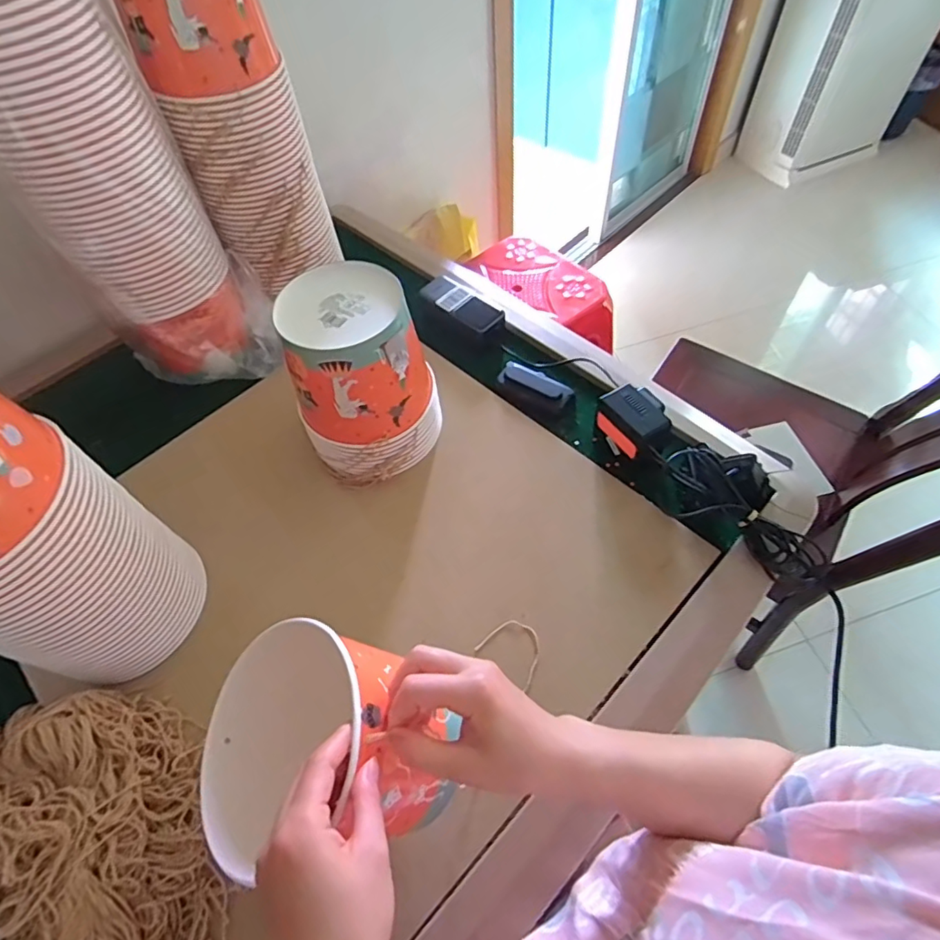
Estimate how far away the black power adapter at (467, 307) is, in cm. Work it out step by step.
Edges: (425, 285), (495, 331)
Physical size ≈ 12.3 cm
Size in the image = sqrt((495 - 425)^2 + (331 - 285)^2) = 84 px
Focal length ≈ 540 px
Distance = focal length * physical size / size in the image = 540 * 12.3 / 84 = 79.1 cm
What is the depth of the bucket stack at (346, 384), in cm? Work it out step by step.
Edges: (318, 266), (394, 477)
Physical size ≈ 25.1 cm
Size in the image = sqrt((394 - 318)^2 + (477 - 266)^2) = 224 px
Distance = focal length * physical size / size in the image = 540 * 25.1 / 224 = 60.5 cm
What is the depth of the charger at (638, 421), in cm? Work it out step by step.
Edges: (617, 388), (646, 451)
Physical size ≈ 8.2 cm
Size in the image = sqrt((646 - 617)^2 + (451 - 388)^2) = 69 px
Distance = focal length * physical size / size in the image = 540 * 8.2 / 69 = 64.2 cm
